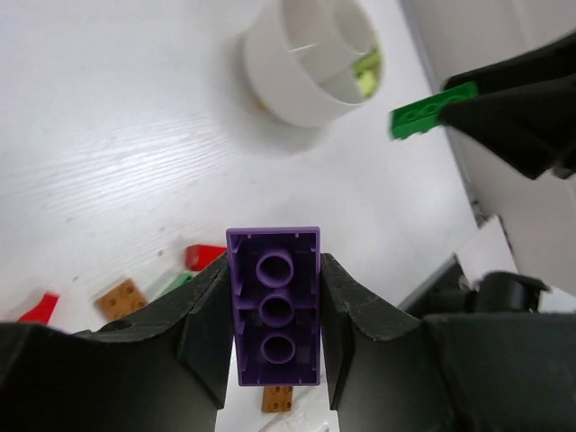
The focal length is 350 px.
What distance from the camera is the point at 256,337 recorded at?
13.7cm

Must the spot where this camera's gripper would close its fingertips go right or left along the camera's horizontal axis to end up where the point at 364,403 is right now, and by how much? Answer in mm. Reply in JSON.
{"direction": "right", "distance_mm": 19}

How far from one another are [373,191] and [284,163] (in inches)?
6.19

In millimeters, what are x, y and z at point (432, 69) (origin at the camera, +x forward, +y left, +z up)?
(705, -286, 305)

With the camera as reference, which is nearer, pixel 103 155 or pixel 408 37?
pixel 103 155

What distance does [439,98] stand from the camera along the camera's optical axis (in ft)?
0.882

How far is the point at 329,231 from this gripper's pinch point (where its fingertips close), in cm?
30.9

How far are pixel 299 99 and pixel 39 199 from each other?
0.251 meters

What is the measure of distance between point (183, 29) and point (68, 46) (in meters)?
0.116

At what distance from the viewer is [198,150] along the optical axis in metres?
0.363

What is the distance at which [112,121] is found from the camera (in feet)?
1.042

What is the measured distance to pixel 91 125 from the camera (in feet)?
1.007

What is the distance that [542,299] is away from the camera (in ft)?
1.406

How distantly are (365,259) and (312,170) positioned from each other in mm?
144

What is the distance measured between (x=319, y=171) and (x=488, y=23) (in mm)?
455

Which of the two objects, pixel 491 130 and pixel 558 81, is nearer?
pixel 558 81

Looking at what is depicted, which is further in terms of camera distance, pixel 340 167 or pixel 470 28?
pixel 470 28

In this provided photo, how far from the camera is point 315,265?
0.411 feet

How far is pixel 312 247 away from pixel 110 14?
34.0cm

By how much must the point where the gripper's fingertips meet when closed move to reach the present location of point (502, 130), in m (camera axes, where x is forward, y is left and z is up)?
(0.088, -0.150, 0.078)

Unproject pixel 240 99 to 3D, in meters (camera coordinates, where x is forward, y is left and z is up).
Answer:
(0.403, 0.057, 0.139)

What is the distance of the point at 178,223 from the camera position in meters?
0.340

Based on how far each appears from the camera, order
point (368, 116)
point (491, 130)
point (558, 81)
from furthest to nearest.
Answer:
point (368, 116), point (491, 130), point (558, 81)

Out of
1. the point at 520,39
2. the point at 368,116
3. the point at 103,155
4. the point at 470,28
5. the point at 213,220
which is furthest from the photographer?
the point at 470,28

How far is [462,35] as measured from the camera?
0.654 metres

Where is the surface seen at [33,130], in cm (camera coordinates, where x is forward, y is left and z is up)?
(28.2, 20.8, 7.4)

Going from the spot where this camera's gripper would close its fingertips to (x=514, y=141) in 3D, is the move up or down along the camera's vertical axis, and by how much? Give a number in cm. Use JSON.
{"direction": "up", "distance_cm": 7.1}
